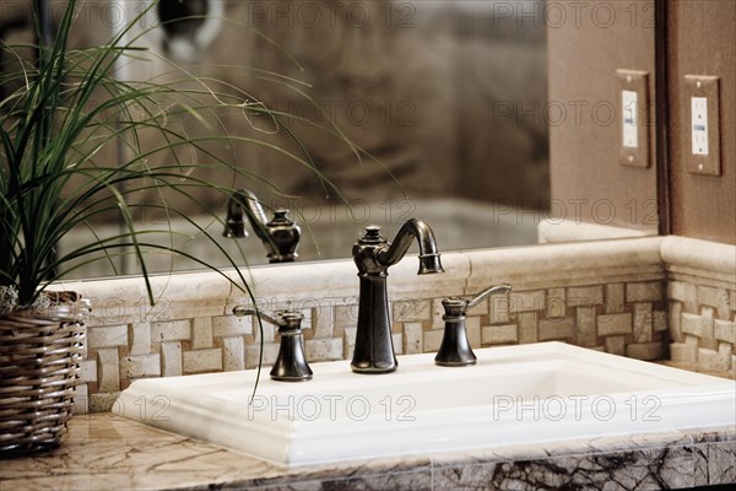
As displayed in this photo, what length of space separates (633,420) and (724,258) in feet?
2.42

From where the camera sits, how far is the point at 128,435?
9.69ft

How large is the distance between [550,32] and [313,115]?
1.62 feet

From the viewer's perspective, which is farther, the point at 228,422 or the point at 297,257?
the point at 297,257

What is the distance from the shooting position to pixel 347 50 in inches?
134

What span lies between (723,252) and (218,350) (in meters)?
0.84

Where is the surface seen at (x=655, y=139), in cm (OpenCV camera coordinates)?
(50, -18, 373)

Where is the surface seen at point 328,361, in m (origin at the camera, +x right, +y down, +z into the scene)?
(-0.06, 0.18, 3.42)

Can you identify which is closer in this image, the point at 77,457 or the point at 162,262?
the point at 77,457

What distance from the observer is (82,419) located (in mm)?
3147

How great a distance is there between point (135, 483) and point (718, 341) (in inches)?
52.7

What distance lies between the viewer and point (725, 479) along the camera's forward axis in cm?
281

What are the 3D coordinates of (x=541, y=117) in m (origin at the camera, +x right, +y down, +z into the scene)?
(0.29, -0.22, 3.65)

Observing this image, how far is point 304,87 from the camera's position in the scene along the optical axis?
3367 millimetres

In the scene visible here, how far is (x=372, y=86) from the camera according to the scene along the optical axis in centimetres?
343

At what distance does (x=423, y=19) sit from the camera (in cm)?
345

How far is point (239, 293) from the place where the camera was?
10.8 ft

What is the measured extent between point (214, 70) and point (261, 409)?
0.64m

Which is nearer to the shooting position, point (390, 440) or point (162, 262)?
point (390, 440)

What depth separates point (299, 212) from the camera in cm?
337

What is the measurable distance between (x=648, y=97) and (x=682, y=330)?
1.33 feet
